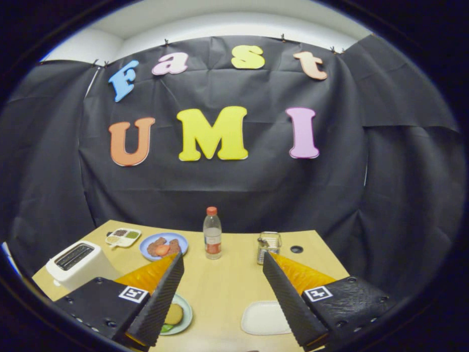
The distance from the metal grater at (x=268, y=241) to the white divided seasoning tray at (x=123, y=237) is 65.9 cm.
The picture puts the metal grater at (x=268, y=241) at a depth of 53.9 cm.
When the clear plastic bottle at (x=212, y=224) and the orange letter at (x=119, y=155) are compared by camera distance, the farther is the orange letter.
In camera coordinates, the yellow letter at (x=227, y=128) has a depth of 78.1 cm.
